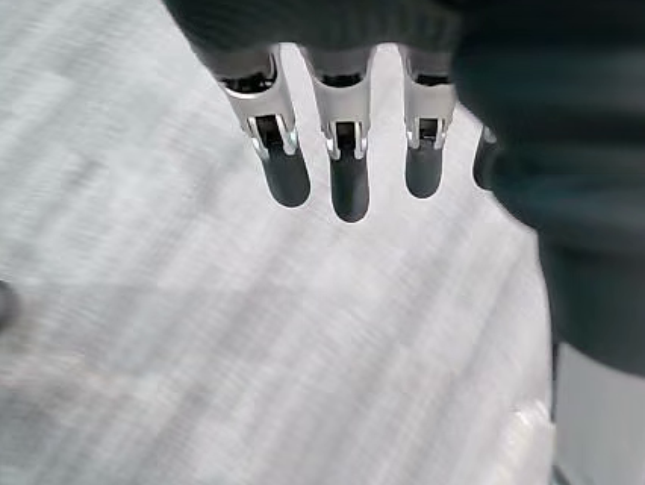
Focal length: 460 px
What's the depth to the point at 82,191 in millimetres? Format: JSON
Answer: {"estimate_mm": 558}
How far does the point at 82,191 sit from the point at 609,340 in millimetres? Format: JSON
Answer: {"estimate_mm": 591}
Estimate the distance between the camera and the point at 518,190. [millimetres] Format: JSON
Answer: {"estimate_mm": 60}
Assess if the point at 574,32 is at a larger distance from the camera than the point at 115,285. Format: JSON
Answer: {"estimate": false}
